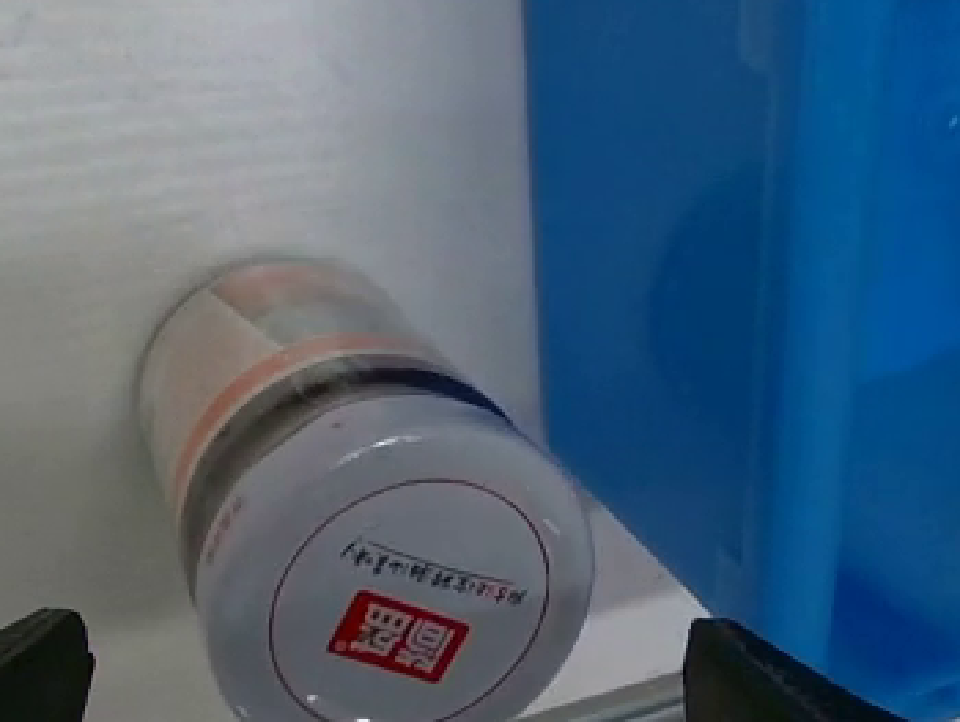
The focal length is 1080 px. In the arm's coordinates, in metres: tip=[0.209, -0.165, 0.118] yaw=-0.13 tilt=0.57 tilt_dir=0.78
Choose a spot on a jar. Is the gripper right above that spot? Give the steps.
Jar: at (371, 591)
Going straight down, the gripper lands at: (357, 606)
Error right in the image: about 0.003 m
Error up in the image: about 0.001 m
Image right, in the arm's axes = (cos(yaw), sin(yaw)) = (cos(-0.13), sin(-0.13)) = (0.992, -0.130)
Image up, in the arm's axes = (-sin(yaw), cos(yaw)) = (0.130, 0.992)
Move = error right * image right + error up * image up = 0.003 * (0.992, -0.130) + 0.001 * (0.130, 0.992) = (0.003, 0.001) m
Target = tip + move = (0.209, -0.165) + (0.003, 0.001) = (0.212, -0.164) m
Length of the move = sqrt(0.003^2 + 0.001^2) = 0.003 m
Lined up (within 0.02 m)? 0.003 < 0.02, so yes
